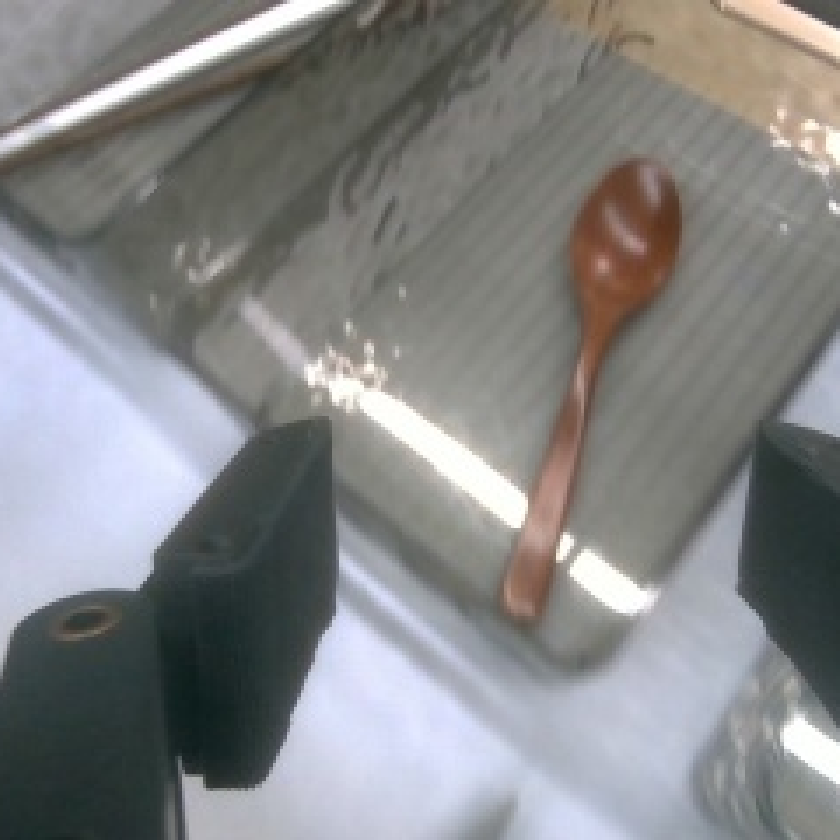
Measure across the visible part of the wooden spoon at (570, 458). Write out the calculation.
Actual span ≈ 17.6 cm
Edges: (530, 620), (645, 161)
Span in the image = √((645 − 530)² + (620 − 161)²) = 473 px
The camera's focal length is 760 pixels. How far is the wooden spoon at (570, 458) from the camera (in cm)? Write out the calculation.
Distance = focal length × actual span / span in the image = 760 × 17.6 / 473 = 28.3 cm
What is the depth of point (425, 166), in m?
0.324
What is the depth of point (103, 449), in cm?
28.4
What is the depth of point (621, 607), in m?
0.252
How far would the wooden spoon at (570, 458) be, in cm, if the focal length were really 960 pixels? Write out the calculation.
Distance = focal length × actual span / span in the image = 960 × 17.6 / 473 = 35.7 cm
